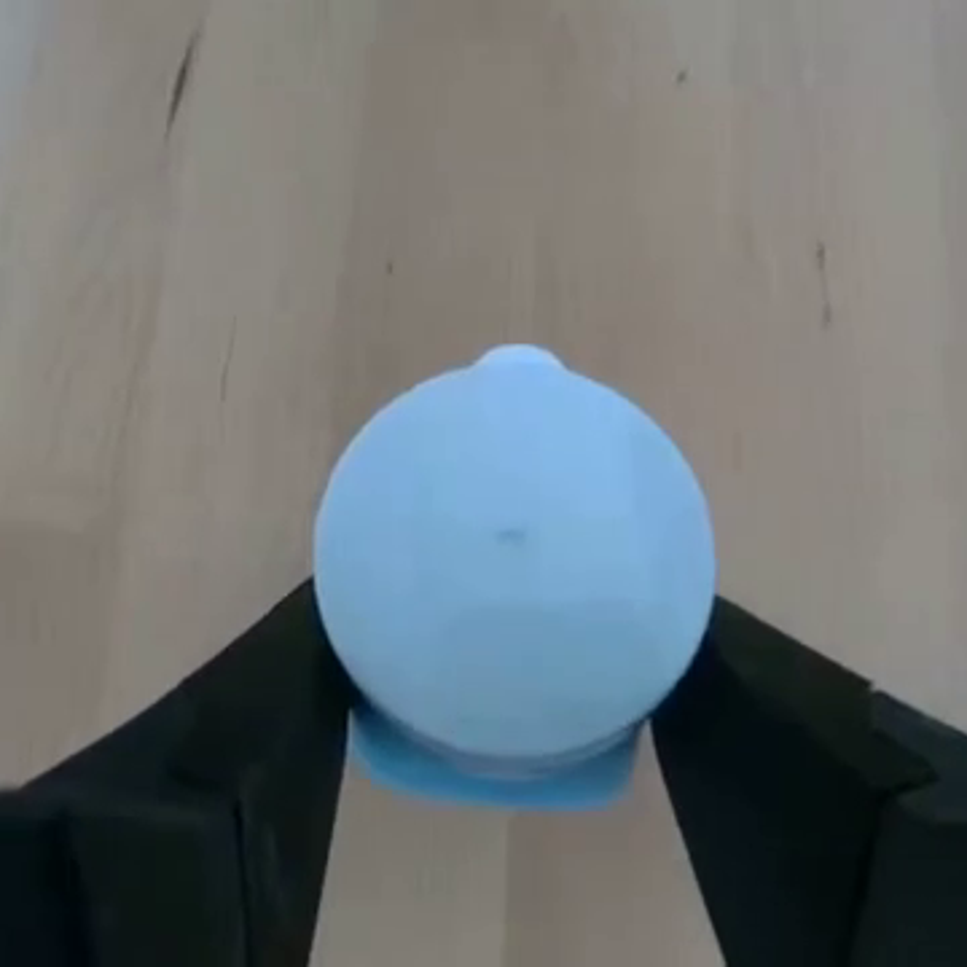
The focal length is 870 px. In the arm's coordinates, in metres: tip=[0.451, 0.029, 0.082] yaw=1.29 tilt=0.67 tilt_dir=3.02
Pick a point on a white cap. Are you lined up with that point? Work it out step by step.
White cap: at (358, 646)
Where the gripper would land if it went straight down: (495, 626)
Offset right in the image: about -0.012 m
Offset up in the image: about -0.005 m
Image right, in the arm's axes = (cos(yaw), sin(yaw)) = (cos(1.29), sin(1.29)) = (0.277, 0.961)
Image up, in the arm's axes = (-sin(yaw), cos(yaw)) = (-0.961, 0.277)
Move = offset right * image right + offset up * image up = -0.012 * (0.277, 0.961) + (-0.005) * (-0.961, 0.277) = (0.001, -0.013) m
New position = tip + move = (0.451, 0.029) + (0.001, -0.013) = (0.452, 0.016) m
Distance to move = sqrt(0.001^2 + (-0.013)^2) = 0.013 m
Lined up (within 0.02 m)? 0.013 < 0.02, so yes
